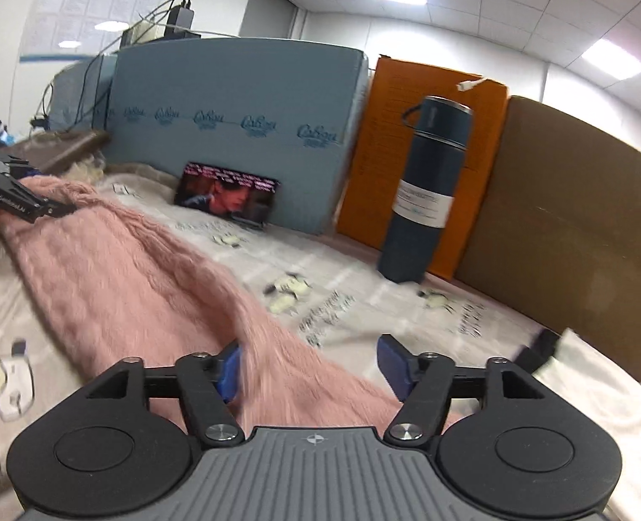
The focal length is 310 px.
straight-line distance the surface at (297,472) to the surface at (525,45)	404.0 cm
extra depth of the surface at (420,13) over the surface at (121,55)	219.8 cm
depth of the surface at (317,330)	22.8 cm
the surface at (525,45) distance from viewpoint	230.2 cm
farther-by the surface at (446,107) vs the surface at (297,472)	24.6 cm
